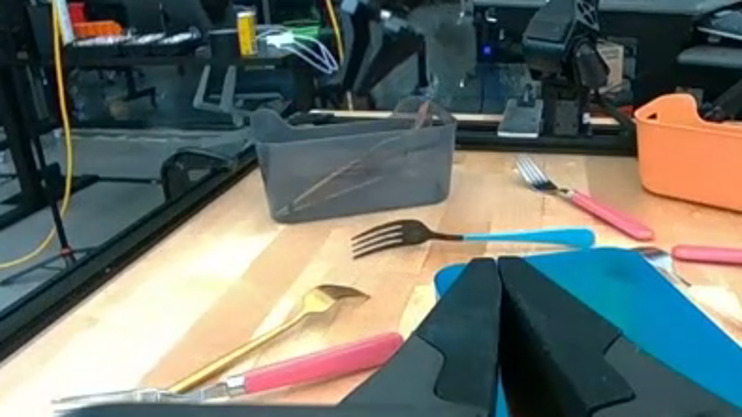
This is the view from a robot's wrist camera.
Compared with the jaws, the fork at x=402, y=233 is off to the left.
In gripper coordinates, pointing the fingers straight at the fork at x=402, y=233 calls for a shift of 40 mm to the left and 171 mm down.
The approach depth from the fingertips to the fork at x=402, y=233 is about 381 mm.
